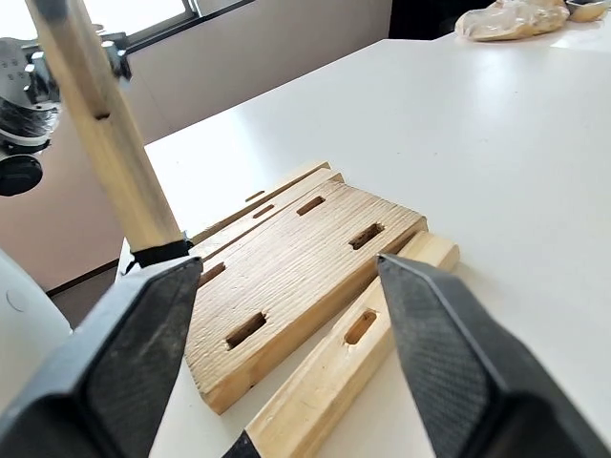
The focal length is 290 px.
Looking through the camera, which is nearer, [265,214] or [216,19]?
[265,214]

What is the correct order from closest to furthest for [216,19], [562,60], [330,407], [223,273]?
[330,407], [223,273], [562,60], [216,19]

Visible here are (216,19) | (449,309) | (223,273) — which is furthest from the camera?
(216,19)

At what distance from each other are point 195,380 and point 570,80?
57.0 cm

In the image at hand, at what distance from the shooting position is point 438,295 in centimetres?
6.7

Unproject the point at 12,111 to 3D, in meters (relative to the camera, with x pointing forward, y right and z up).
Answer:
(0.258, -0.262, 0.123)

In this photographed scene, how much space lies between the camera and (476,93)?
0.441 m

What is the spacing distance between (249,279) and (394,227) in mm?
131

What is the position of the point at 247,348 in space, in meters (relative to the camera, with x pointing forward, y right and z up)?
(0.199, -0.036, -0.071)

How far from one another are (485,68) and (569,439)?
630mm

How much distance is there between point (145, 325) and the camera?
67mm

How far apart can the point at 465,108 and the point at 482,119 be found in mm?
47

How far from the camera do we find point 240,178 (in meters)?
0.474

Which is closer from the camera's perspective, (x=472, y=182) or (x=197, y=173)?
(x=472, y=182)

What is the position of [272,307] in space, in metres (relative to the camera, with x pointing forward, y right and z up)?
(0.218, -0.021, -0.047)

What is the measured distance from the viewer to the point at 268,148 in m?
0.530

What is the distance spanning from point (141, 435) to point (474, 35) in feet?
2.734

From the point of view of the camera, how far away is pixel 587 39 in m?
0.461

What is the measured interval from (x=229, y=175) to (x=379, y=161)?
0.837 feet

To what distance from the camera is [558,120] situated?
330 mm

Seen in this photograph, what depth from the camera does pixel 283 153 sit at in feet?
1.631

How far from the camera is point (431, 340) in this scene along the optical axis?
0.068 metres

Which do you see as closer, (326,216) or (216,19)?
(326,216)
